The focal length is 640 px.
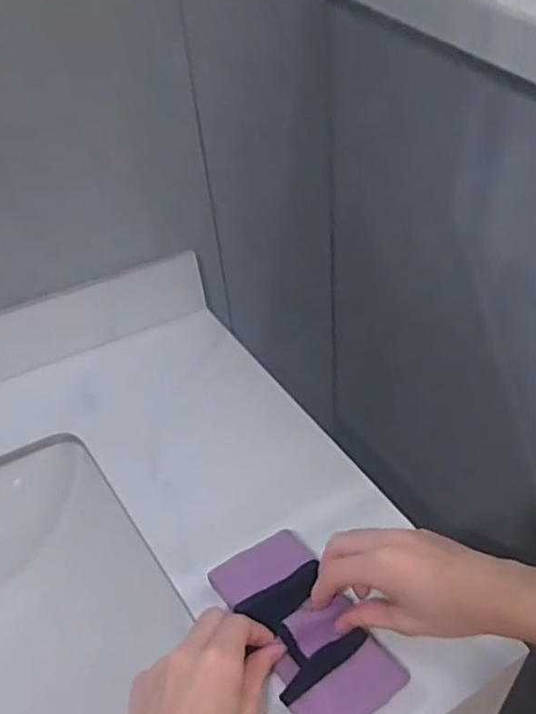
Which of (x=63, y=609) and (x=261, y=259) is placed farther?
(x=261, y=259)

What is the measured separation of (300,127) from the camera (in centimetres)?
70.5

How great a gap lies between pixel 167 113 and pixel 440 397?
1.225 ft

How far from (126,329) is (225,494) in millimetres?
219

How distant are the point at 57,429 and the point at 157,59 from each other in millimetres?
311

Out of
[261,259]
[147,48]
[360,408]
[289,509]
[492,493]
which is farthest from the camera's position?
[360,408]

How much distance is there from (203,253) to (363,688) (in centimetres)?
46.8

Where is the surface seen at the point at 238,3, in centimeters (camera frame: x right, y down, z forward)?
(-1.5, -27.5, 61.2)

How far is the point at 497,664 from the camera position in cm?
39.5

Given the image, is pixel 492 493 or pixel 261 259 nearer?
pixel 492 493

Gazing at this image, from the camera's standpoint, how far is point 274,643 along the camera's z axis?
1.327ft

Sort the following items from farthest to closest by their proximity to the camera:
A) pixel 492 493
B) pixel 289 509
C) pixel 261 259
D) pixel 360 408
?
pixel 360 408, pixel 261 259, pixel 492 493, pixel 289 509

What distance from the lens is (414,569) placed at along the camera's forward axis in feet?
1.213

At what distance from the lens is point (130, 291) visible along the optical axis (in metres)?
0.674

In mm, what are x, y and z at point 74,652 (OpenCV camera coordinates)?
(-182, 284, 599)

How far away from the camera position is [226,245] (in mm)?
723

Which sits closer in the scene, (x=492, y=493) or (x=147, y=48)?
(x=147, y=48)

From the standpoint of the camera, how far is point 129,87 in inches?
23.17

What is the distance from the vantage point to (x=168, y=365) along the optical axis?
0.659 metres

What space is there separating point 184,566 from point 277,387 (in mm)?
205

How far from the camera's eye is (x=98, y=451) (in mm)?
581

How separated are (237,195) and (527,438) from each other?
376 mm

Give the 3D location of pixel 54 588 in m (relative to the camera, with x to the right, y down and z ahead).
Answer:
(-0.199, 0.224, 0.613)
